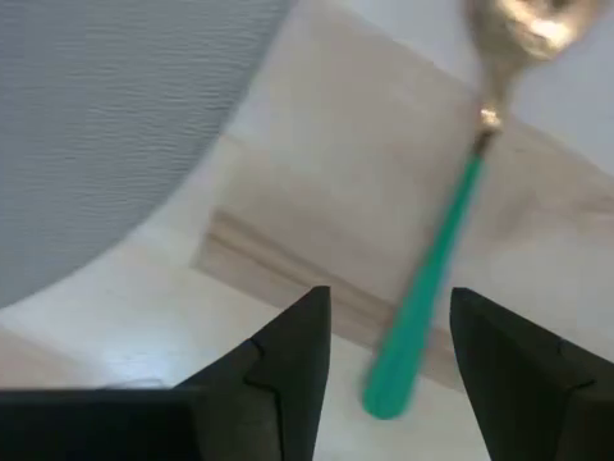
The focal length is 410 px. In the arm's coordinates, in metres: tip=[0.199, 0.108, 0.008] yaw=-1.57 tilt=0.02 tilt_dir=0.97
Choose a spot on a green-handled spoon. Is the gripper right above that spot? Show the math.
Green-handled spoon: pixel (435, 268)
Spot straight below the gripper: (389, 271)
Error right in the image ≈ 0.014 m
Error up in the image ≈ 0.002 m
Image right, in the arm's axes = (cos(yaw), sin(yaw)) = (cos(-1.57), sin(-1.57)) = (0.001, -1.000)
Image up, in the arm's axes = (-sin(yaw), cos(yaw)) = (1.000, 0.001)
Move = error right · image right + error up · image up = 0.014 · (0.001, -1.000) + 0.002 · (1.000, 0.001) = (0.002, -0.014) m
Target = tip + move = (0.199, 0.108) + (0.002, -0.014) = (0.201, 0.094) m
Length of the move = √(0.002² + (-0.014)²) = 0.014 m
Lined up (within 0.02 m)? 0.014 < 0.02, so yes
